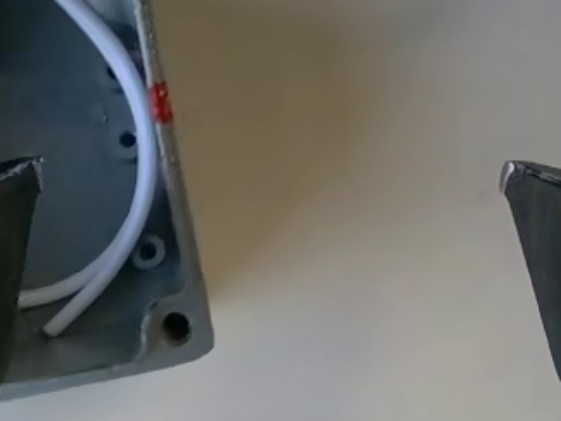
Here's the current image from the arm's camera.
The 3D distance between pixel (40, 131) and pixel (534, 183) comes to 9.0 centimeters.
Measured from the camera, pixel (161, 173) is 11.8 centimeters away.
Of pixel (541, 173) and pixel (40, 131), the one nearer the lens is pixel (541, 173).
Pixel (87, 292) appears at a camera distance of 12.2 centimeters.
